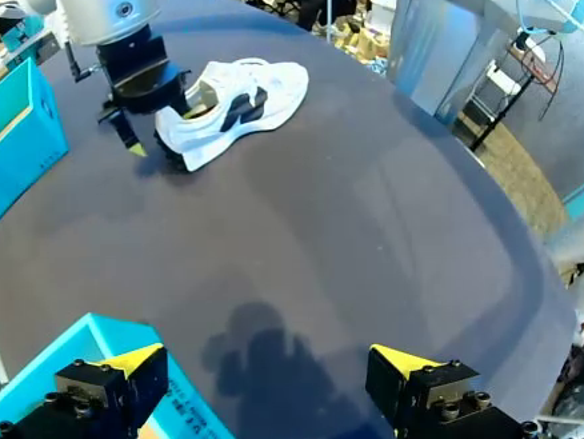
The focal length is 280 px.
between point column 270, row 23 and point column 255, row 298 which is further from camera Point column 270, row 23
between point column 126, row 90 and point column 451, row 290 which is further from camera Point column 451, row 290
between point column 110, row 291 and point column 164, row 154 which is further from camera Point column 164, row 154
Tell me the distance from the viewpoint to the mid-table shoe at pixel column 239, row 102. 0.388 metres
